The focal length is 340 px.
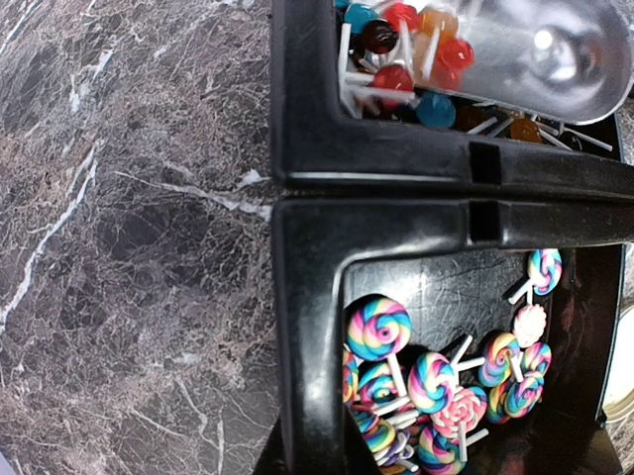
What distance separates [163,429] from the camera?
0.555ft

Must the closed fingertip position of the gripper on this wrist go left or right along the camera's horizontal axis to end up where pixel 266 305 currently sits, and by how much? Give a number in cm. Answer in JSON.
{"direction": "left", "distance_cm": 2.3}

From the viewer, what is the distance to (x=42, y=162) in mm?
166

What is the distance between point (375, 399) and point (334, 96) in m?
0.12

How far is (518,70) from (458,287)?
0.11m

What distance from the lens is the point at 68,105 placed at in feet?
0.53

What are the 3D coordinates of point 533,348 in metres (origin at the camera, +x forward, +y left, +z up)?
(0.144, -0.117, -0.057)

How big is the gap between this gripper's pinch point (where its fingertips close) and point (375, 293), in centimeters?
5.7

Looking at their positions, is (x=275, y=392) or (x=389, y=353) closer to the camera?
(x=389, y=353)

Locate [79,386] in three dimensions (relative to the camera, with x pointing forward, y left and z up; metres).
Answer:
(0.172, 0.148, -0.096)

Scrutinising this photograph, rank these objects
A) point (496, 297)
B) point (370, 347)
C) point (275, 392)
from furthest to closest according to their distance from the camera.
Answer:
point (275, 392) > point (496, 297) > point (370, 347)

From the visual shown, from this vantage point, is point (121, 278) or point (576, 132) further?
point (121, 278)

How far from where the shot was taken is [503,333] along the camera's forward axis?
0.14 m

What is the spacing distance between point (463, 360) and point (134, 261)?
0.17m

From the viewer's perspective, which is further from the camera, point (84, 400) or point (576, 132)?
point (84, 400)

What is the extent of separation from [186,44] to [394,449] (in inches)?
8.53

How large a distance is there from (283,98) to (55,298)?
0.674ft

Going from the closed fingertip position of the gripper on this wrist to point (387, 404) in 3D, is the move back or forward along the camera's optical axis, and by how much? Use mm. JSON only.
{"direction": "forward", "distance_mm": 29}

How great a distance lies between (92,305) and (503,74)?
0.25 m

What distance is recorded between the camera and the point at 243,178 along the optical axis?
159 mm

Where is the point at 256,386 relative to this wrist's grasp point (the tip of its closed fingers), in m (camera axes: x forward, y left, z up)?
(0.072, 0.030, -0.023)

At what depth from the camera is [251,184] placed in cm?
15.9

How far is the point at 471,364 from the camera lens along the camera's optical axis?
0.14 metres

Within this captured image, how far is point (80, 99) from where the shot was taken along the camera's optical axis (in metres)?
0.16

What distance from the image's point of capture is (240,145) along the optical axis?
0.16 metres

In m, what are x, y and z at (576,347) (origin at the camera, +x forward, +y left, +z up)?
(0.134, -0.141, -0.058)

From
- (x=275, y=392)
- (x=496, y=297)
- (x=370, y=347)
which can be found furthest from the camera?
(x=275, y=392)
